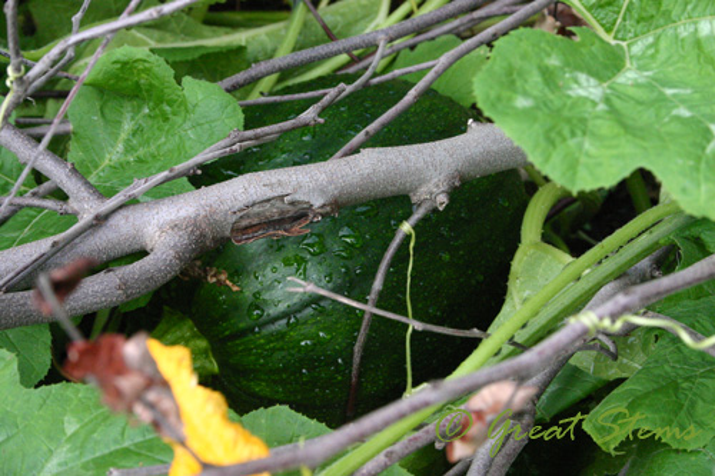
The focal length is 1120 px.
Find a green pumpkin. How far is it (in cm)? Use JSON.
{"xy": [349, 262], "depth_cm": 80.6}
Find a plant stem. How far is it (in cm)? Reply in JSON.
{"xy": [562, 283], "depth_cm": 69.0}
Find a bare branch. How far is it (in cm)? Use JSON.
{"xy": [375, 296], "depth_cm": 71.2}
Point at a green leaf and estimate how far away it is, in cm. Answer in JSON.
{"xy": [143, 120], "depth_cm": 78.4}
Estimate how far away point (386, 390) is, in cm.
84.3
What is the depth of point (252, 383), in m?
0.839
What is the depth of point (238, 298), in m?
0.814
